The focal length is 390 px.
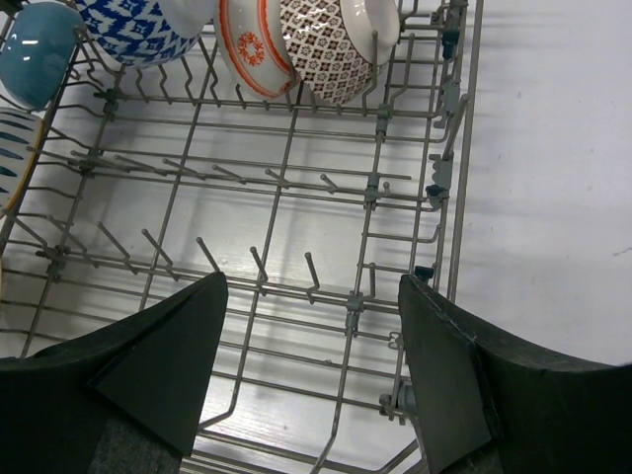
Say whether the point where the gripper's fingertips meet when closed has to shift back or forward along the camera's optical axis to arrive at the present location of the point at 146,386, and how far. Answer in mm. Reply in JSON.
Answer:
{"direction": "back", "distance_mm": 65}

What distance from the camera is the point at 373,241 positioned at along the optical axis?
0.370 metres

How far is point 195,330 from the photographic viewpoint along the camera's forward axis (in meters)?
0.114

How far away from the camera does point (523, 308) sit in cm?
34.1

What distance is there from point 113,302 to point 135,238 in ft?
0.221

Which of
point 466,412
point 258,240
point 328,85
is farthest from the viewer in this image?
point 258,240

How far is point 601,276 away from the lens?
339 mm

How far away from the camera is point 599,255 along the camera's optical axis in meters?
0.344

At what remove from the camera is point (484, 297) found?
1.142 ft

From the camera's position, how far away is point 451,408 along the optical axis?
8.5cm

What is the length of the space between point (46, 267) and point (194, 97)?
0.236m

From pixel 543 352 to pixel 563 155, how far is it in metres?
0.367

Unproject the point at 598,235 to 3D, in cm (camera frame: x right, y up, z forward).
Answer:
(25.0, -0.2, 34.9)

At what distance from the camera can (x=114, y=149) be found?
0.420 m

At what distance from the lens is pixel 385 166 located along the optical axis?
1.258 feet

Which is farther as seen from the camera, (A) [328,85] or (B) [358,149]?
(B) [358,149]

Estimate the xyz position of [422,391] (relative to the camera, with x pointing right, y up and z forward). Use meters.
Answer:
(0.028, -0.045, 0.111)

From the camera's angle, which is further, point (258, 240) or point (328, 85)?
point (258, 240)

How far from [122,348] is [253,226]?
31.5 centimetres

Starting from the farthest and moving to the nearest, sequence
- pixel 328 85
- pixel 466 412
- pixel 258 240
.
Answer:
1. pixel 258 240
2. pixel 328 85
3. pixel 466 412

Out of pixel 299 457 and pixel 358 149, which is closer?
pixel 299 457

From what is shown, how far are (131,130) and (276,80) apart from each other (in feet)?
0.628

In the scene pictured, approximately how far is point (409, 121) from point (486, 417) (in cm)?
35.9

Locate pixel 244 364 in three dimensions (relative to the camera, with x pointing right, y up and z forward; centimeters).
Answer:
(-7.4, -12.2, 36.0)

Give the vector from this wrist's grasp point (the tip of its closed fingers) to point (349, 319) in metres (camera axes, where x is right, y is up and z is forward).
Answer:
(0.028, -0.058, 0.197)

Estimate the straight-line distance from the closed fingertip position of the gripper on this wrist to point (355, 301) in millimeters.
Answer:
203

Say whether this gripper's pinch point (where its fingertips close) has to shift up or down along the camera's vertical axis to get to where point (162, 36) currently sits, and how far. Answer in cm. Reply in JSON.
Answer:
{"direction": "up", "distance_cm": 16.2}
